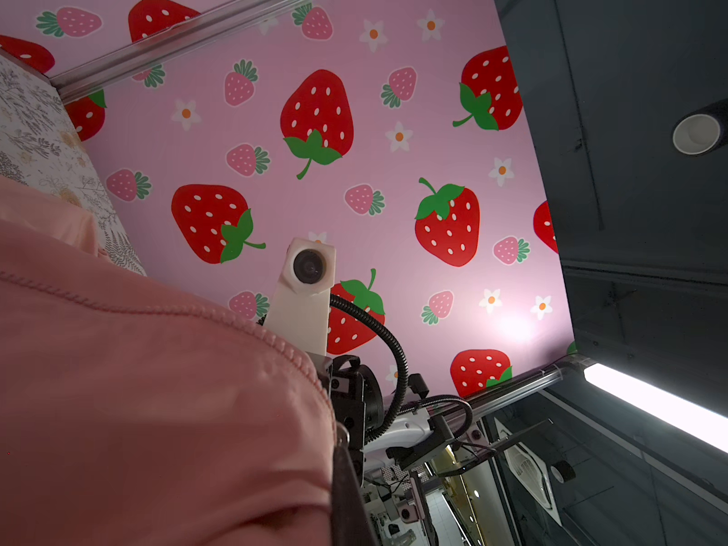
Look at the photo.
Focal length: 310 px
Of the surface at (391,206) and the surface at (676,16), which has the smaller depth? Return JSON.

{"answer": "surface at (391,206)"}

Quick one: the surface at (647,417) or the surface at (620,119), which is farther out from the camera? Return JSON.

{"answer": "surface at (620,119)"}

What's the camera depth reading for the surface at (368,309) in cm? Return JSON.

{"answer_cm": 76.4}

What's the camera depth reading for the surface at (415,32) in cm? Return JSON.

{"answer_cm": 71.3}

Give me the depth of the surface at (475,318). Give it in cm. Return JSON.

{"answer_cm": 81.9}

